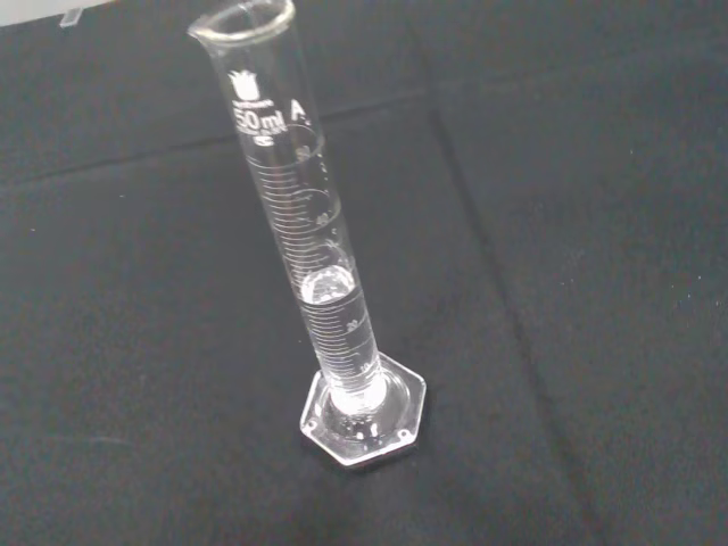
Operator: the depth at the cylinder at (322, 262)?
Robot: approximately 0.256 m
Operator: For this image, determine the depth of the spot at (66, 476).
Robot: approximately 0.338 m
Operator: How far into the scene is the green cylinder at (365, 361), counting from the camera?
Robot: I don't see any green cylinder in this image.
Operator: The spot at (13, 358) — depth?
Robot: approximately 0.402 m
